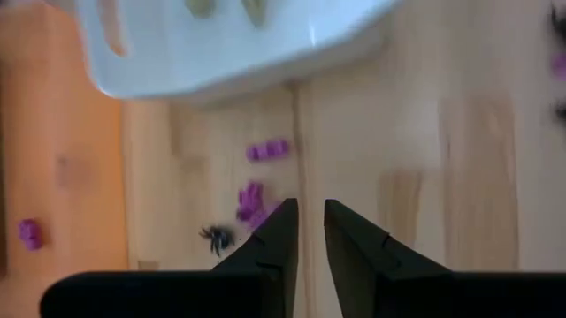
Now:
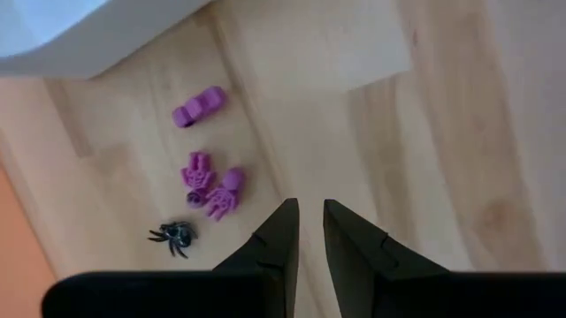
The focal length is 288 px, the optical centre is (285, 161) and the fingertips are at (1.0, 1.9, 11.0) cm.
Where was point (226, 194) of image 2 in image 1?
[264, 216]
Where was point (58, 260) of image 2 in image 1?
[134, 243]
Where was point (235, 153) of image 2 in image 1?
[281, 190]
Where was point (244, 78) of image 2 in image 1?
[305, 138]
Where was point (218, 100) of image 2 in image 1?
[281, 150]
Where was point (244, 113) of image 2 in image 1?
[297, 164]
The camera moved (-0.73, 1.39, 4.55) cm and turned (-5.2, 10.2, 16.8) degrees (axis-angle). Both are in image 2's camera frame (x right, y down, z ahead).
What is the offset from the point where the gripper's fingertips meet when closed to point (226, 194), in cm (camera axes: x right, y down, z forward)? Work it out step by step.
Match in image 1: (264, 216)
Lens distortion: small
Corrected for the turn = (264, 216) rotated by (5.2, -10.2, -16.8) degrees = (226, 202)
Parallax in y = 202 - 194 = 8 px, too small to triangulate
Estimated depth ≈ 17.4 cm
Right of the camera = (x - centre x) × depth / focal length = (226 - 285) × 17.4 / 288 = -3.6 cm
Down from the camera = (y - centre y) × depth / focal length = (194 - 161) × 17.4 / 288 = 2.0 cm
Offset = (right, down, depth) - fingertips = (-3.6, 2.0, 17.4) - (1.0, 1.9, 11.0) = (-4.6, 0.1, 6.4) cm
Is that point where the fingertips would close? no
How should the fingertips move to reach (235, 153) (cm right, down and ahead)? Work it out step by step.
Match in image 1: (281, 190)
Lens distortion: small
Corrected for the turn = (281, 190) rotated by (5.2, -10.2, -16.8) degrees = (235, 172)
Parallax in y = 172 - 153 = 19 px
Pixels from centre = 172 - 161 = 11 px
Depth = (focal length × move down - pixels from centre × move ahead) / parallax = (288 × 1.39 - 11 × 4.55) / 19 = (400.32 - 50.05) / 19 = 350.27 / 19 = 18.4 cm
Right of the camera = (x - centre x) × depth / focal length = (235 - 285) × 18.4 / 288 = -3.2 cm
Down from the camera = (y - centre y) × depth / focal length = (153 - 161) × 18.4 / 288 = -0.5 cm
Offset = (right, down, depth) - fingertips = (-3.2, -0.5, 18.4) - (1.0, 1.9, 11.0) = (-4.2, -2.4, 7.4) cm
Is that point where the fingertips would close? no
